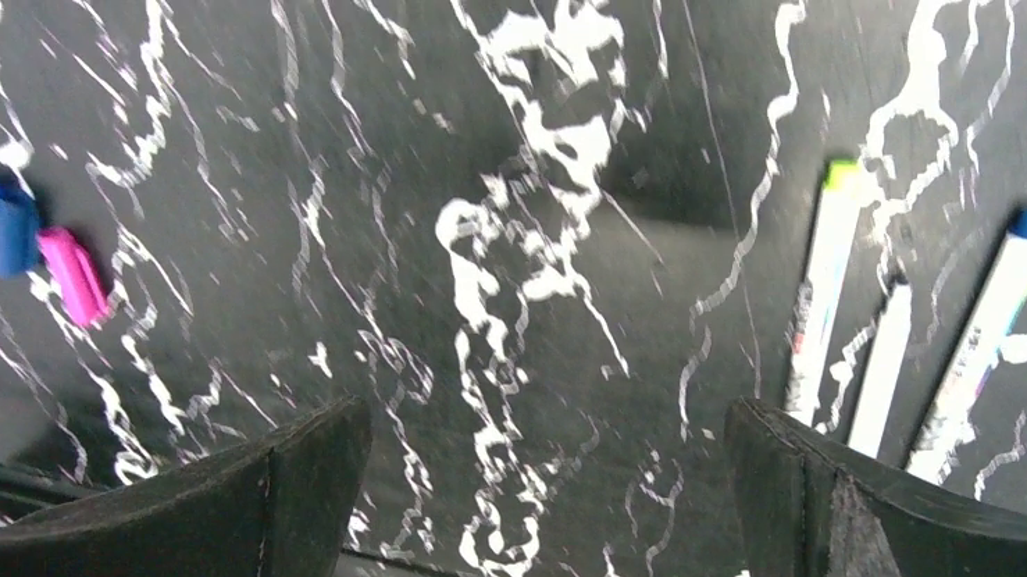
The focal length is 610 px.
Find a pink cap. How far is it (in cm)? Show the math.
Position in the image: (68, 260)
Edges: (54, 228), (94, 320)
Span in pixels = √((94 − 54)² + (320 − 228)²) = 100 px
Real span ≈ 4.2 cm
Distance = focal length × real span / span in pixels = 610 × 4.2 / 100 = 25.6 cm
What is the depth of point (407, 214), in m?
0.219
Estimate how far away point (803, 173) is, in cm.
18.6
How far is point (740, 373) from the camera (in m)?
0.228
